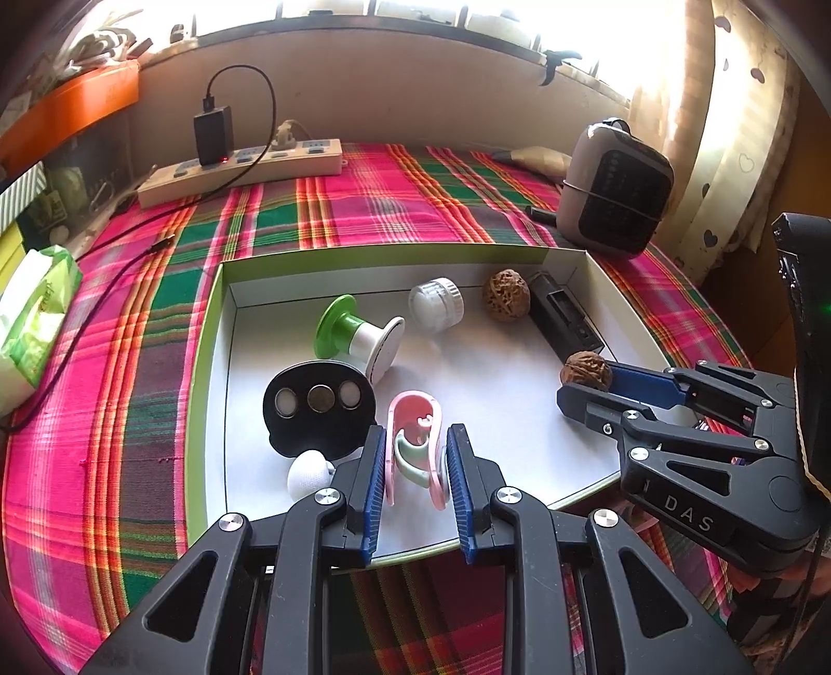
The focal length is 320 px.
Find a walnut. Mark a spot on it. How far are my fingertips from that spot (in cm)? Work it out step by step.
Where the fingertips would meet: at (414, 436), depth ≈ 13.1 cm
Walnut: at (506, 294), depth ≈ 17.5 cm
Ahead = object depth − fingertip depth = 17.5 − 13.1 = 4.4 cm
Right of the fingertips ≈ 5.2 cm
Down from the fingertips ≈ -6.8 cm
Straight-line distance = √(ahead² + right² + down²) = √(4.4² + 5.2² + (-6.8)²) = 9.6 cm
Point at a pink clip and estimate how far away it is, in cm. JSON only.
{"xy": [411, 406], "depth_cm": 12.9}
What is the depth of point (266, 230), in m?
0.22
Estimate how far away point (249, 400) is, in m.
0.14
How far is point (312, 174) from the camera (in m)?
0.30
